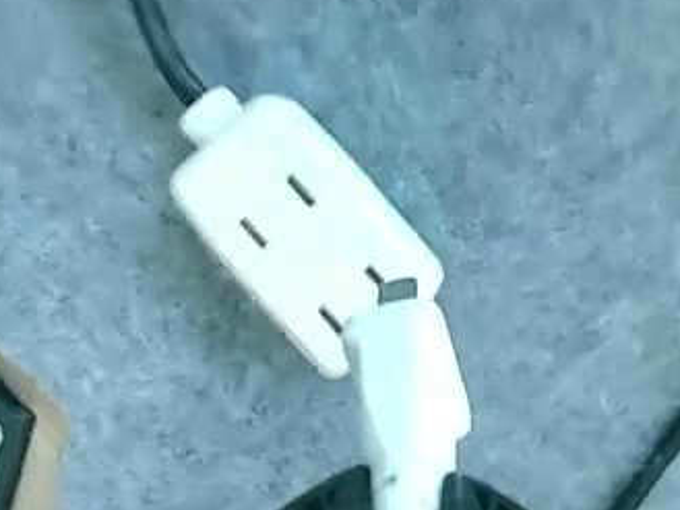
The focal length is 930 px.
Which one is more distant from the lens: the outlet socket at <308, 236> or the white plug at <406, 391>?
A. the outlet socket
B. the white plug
A.
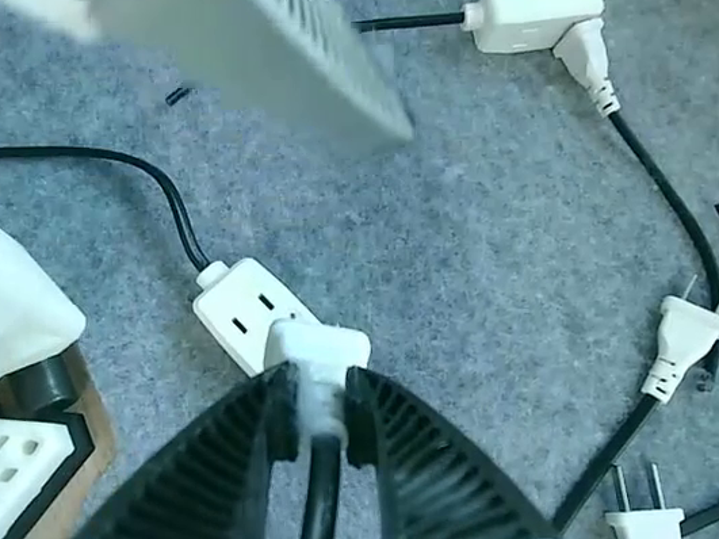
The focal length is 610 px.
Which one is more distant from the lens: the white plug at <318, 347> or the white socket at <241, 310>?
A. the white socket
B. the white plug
A.
